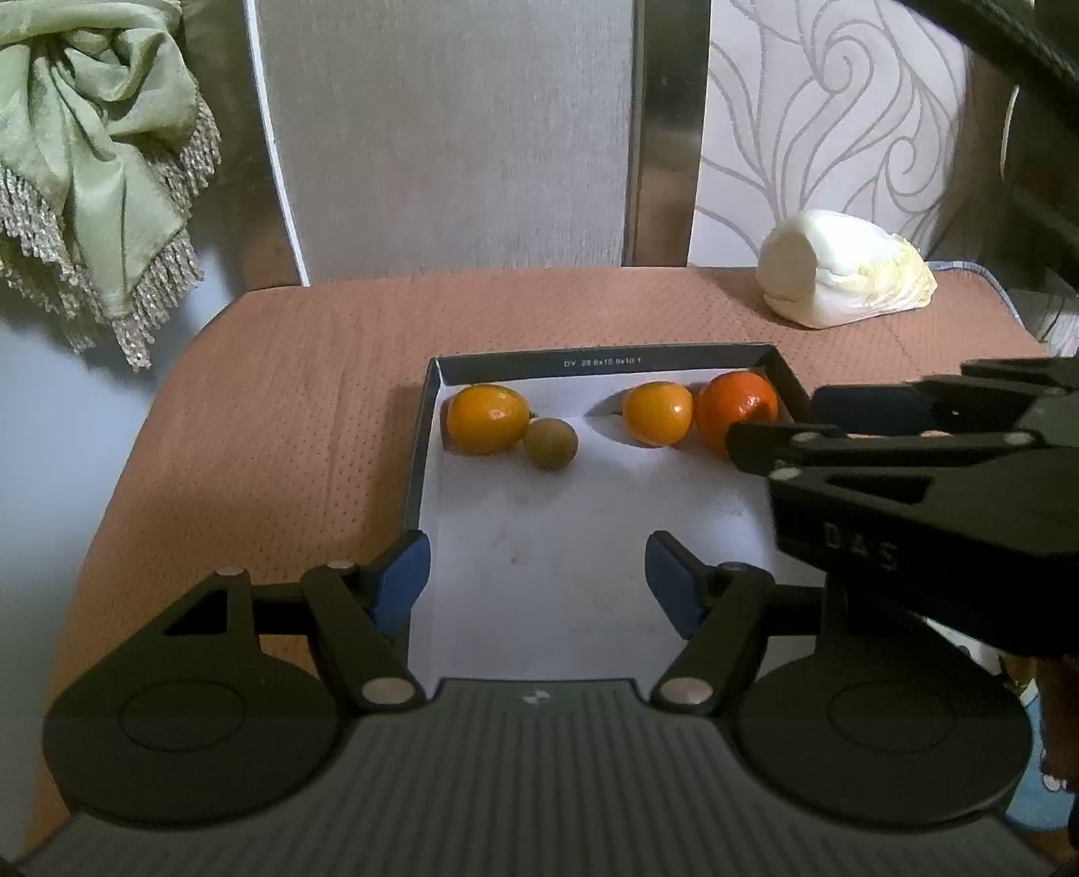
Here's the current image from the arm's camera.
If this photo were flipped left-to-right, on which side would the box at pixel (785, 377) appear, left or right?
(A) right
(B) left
B

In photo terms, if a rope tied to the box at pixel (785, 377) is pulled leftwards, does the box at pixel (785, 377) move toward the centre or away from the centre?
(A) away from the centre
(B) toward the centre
B

